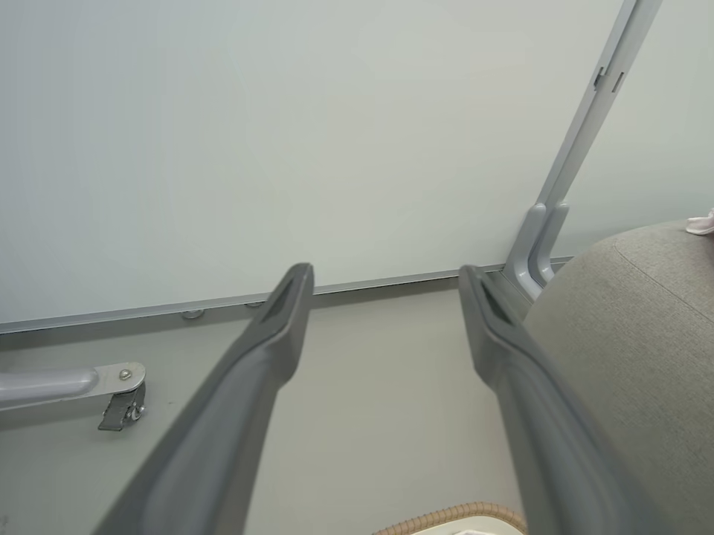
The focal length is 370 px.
Pick the farther one: the point at [326, 273] or the point at [658, 242]. Answer in a sentence.
The point at [326, 273], it's more distant.
Is the point at [407, 336] nearer to the camera than the point at [561, 47], or the other way round? Answer in a sentence.
Pretty sure it's the point at [561, 47].
Check: the point at [576, 270] nearer than 790 millimeters to camera?
Yes
From this vantage point, how far off is the point at [120, 244]? Tell me briefly.
503 millimeters.
how far away is the point at [644, 235] from the camera in this shot
Answer in a sentence.
Its depth is about 452 millimeters.
